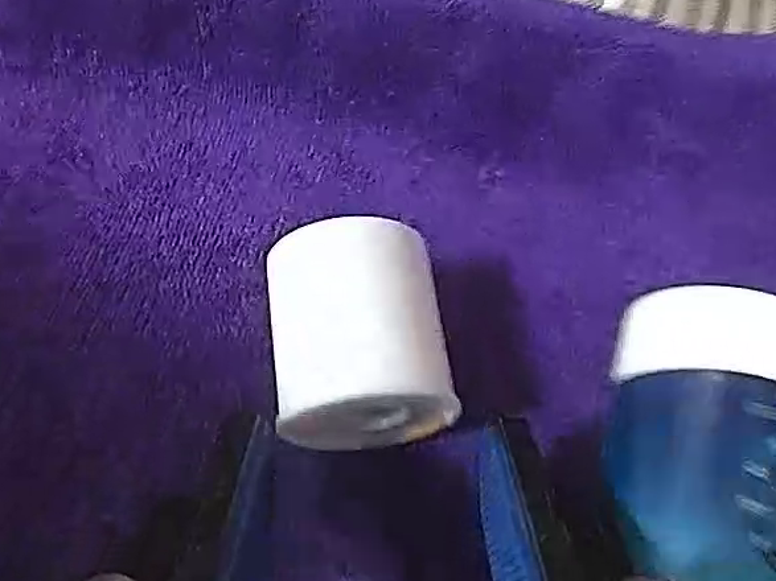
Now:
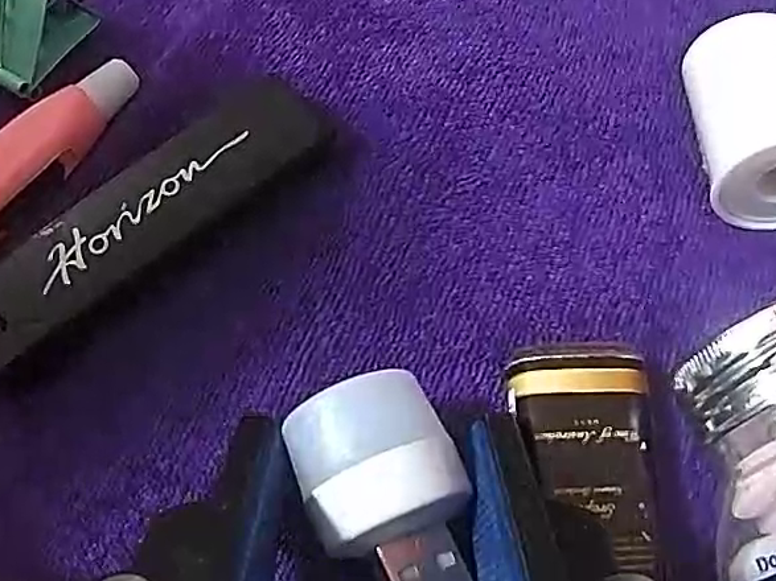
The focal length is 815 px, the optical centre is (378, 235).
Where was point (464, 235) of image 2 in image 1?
[57, 485]
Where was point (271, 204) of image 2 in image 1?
out of view
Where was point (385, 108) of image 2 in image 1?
out of view
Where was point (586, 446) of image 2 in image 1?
out of view
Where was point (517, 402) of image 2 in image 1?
out of view
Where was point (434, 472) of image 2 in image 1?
out of view
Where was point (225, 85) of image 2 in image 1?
out of view
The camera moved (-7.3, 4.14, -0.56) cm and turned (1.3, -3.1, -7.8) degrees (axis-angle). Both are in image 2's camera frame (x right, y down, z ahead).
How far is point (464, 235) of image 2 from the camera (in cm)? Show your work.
In image 1: (57, 485)
Lens distortion: too large to triangulate
Depth by eye ≈ 14.5 cm
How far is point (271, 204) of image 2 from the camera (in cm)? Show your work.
In image 1: out of view, so can't triangulate
Depth by eye ≈ 15.0 cm
